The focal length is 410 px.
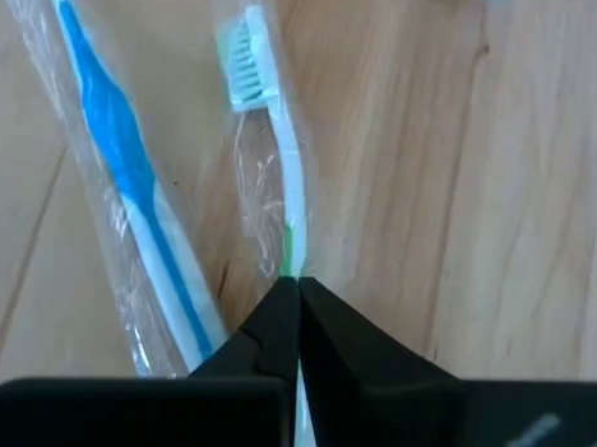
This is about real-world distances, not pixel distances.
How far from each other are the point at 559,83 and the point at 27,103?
0.176 m

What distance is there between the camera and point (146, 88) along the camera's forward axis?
12.0 centimetres

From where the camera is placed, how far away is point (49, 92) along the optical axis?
0.370ft

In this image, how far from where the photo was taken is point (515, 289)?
0.467 feet

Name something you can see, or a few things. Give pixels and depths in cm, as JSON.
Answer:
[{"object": "wrapped blue brush", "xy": [125, 171], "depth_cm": 11.3}, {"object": "wrapped green brush", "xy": [271, 158], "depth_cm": 12.7}]

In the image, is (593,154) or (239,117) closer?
(239,117)

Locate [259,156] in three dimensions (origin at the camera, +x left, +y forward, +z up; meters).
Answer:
(0.012, 0.126, 0.021)

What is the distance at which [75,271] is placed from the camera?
0.360 feet

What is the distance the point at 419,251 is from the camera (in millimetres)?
136

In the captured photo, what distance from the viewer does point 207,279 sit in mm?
118

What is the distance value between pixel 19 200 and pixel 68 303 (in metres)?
0.032

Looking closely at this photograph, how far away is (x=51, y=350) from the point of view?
106 millimetres

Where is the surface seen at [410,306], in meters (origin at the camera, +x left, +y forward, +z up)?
(-0.034, 0.133, -0.026)

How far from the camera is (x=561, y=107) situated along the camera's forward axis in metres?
0.155

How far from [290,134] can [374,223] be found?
38 millimetres

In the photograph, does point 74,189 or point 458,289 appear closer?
point 74,189

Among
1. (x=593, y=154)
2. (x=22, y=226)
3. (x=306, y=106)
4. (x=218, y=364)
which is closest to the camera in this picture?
(x=218, y=364)

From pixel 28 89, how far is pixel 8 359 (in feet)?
0.249
